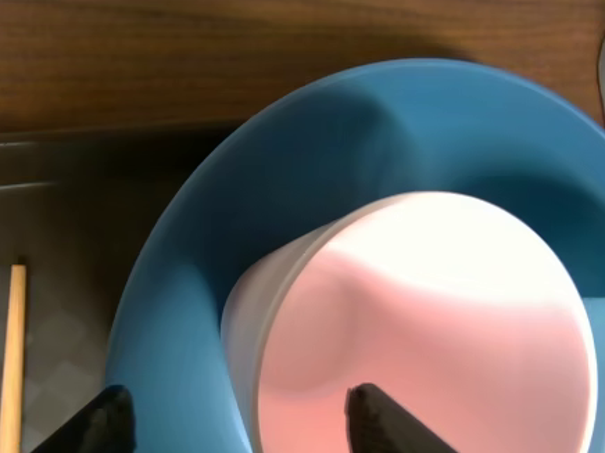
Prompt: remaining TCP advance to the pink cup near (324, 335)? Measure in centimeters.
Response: 6 centimeters

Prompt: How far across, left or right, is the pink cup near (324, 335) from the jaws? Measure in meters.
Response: right 0.03 meters

